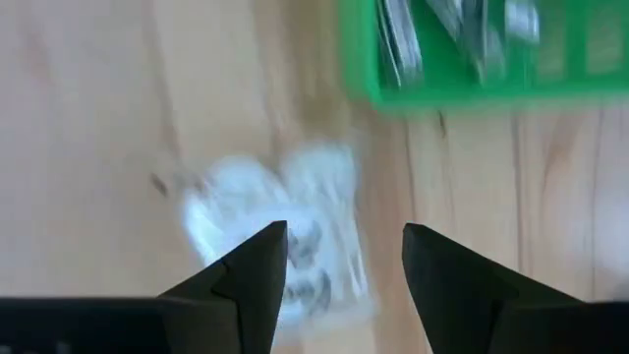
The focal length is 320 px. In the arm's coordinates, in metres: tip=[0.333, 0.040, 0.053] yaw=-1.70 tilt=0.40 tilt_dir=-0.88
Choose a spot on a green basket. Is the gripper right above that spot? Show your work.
Green basket: pixel (575, 65)
Where the gripper would land: (314, 212)
Offset right in the image ~ 0.150 m
Offset up in the image ~ 0.078 m
Image right, in the arm's axes = (cos(yaw), sin(yaw)) = (cos(-1.70), sin(-1.70)) = (-0.129, -0.992)
Image up, in the arm's axes = (-sin(yaw), cos(yaw)) = (0.992, -0.129)
Move = offset right * image right + offset up * image up = 0.150 * (-0.129, -0.992) + 0.078 * (0.992, -0.129) = (0.058, -0.159) m
Target = tip + move = (0.333, 0.040) + (0.058, -0.159) = (0.391, -0.119) m
Distance to move = sqrt(0.058**2 + (-0.159)**2) = 0.169 m
Lined up (within 0.02 m)? 0.169 >= 0.02, so no
